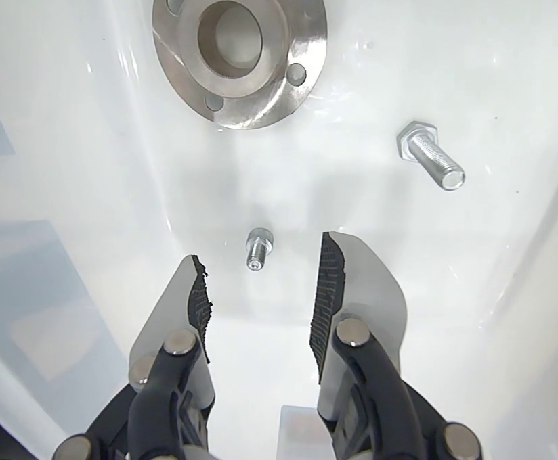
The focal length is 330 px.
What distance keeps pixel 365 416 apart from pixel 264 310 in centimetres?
12.2

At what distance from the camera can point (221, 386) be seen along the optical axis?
23.5 cm

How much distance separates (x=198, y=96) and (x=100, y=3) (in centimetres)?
4.5

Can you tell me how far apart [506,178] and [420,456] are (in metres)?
0.119

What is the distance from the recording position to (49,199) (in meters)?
0.157

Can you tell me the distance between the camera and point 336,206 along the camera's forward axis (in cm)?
14.6

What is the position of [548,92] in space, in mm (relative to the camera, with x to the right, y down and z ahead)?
(96, -50, 113)

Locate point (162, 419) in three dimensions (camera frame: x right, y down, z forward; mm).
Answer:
(-25, 39, 64)

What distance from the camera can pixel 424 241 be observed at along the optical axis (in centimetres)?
15.0

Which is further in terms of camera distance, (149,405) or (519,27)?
(519,27)

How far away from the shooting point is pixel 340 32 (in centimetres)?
11.2

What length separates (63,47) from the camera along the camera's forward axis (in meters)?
0.123

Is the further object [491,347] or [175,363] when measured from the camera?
[491,347]

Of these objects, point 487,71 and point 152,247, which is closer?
point 487,71

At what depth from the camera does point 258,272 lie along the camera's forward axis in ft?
0.559

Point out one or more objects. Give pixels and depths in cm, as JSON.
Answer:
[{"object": "large bolt", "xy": [429, 155], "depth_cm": 10.6}, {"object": "white tray", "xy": [554, 269], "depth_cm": 15.1}, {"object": "small bolt", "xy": [254, 251], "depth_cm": 15.1}, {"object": "flange", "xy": [240, 44], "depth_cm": 10.2}]

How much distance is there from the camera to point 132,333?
20.7 centimetres

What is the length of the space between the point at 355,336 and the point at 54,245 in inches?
6.51
